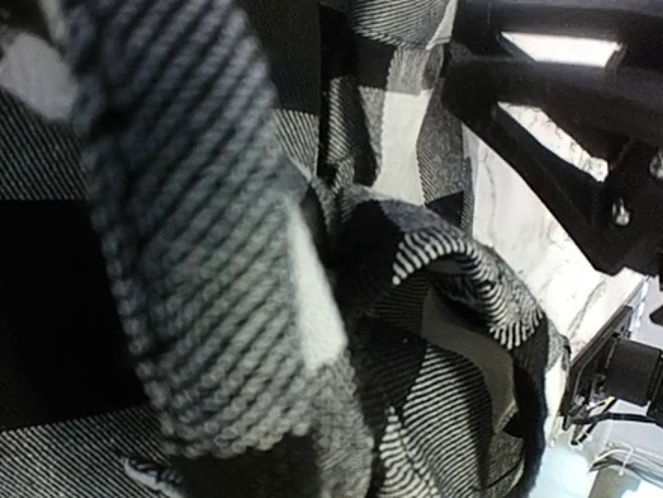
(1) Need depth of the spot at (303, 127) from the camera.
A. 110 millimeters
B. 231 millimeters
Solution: A
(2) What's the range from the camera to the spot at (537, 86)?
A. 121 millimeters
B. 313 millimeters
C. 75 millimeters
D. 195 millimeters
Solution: A
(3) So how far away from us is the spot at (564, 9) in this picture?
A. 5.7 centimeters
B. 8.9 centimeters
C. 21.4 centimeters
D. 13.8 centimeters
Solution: D
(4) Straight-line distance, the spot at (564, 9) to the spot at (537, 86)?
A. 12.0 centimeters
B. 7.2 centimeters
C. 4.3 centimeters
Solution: C
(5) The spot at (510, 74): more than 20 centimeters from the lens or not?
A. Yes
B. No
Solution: B
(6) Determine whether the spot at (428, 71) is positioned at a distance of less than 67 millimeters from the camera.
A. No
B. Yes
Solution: A
